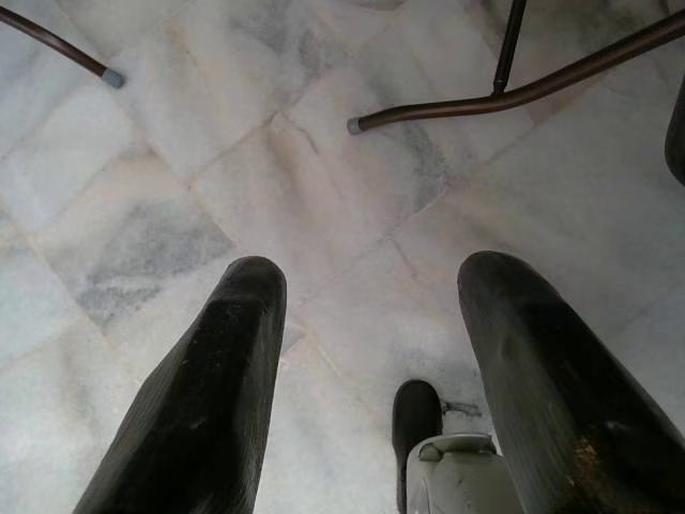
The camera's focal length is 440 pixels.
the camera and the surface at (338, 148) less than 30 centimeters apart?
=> no
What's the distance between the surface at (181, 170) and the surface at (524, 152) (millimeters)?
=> 535
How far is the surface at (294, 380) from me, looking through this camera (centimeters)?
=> 64
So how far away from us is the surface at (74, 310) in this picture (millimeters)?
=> 676
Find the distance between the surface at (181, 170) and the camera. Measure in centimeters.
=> 70
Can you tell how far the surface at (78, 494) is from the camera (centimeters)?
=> 63
